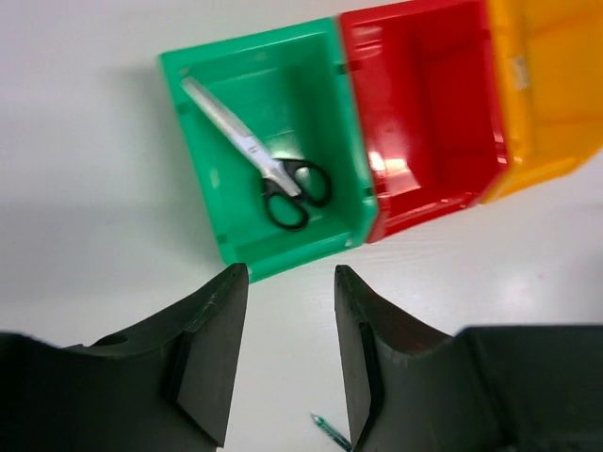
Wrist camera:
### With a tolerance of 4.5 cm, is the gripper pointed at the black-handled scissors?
no

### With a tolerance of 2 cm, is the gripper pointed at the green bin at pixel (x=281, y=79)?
no

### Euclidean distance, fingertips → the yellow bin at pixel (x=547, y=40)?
approx. 36 cm

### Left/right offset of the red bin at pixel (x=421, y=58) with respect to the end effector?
right: 11 cm

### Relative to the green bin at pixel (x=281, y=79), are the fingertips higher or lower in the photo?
lower

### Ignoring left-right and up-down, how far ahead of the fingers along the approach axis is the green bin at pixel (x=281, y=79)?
approx. 22 cm

